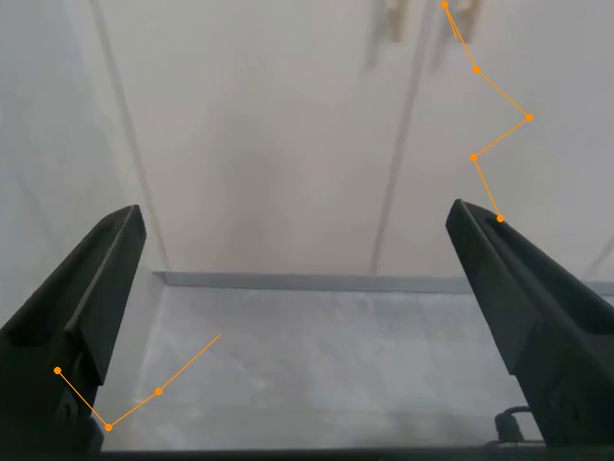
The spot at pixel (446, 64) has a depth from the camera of 0.521 m.
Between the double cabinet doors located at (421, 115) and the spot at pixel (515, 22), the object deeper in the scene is the double cabinet doors located at (421, 115).
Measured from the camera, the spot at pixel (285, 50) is 0.499 m away.
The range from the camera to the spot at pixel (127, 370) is 0.661 m.
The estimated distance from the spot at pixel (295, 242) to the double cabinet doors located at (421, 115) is 0.291 m.
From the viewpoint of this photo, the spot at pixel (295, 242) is 0.723 m away.
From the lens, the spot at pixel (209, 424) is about 0.684 m away.
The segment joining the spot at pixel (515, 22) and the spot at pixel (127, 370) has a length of 0.737 m.
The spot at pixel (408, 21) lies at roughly 0.486 m from the camera.
